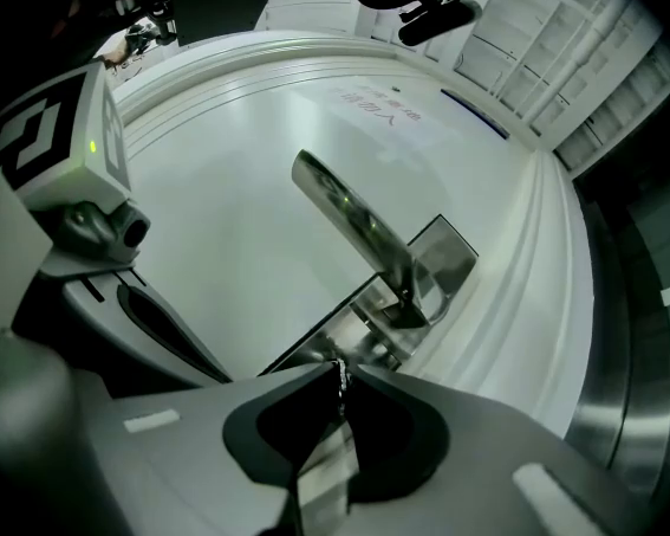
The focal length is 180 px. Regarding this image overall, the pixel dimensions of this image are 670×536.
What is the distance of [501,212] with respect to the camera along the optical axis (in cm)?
21.6

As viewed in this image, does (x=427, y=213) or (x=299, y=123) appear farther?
(x=299, y=123)

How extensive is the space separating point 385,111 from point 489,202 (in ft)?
0.85

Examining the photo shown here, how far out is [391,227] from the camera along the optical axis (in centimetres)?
18.2

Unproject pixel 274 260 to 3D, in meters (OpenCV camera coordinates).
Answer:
(-0.054, -0.007, 0.157)

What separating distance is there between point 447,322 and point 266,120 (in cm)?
37.2

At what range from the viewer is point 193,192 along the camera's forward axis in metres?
0.17

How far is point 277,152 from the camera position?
0.21 m

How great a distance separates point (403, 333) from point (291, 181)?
0.19m

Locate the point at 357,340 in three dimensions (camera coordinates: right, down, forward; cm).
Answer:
(1.7, 5.6, 13.2)

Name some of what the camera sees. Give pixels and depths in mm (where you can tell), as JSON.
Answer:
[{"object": "lever handle", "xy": [351, 213], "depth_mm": 95}, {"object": "key", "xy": [340, 369]}]

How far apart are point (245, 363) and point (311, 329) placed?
0.201ft

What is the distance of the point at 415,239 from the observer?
0.579 ft

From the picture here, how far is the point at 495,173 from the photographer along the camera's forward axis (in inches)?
10.23

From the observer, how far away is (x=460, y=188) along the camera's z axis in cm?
22.0

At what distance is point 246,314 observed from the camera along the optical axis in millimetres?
138

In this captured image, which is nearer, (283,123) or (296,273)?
(296,273)

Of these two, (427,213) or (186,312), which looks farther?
(427,213)
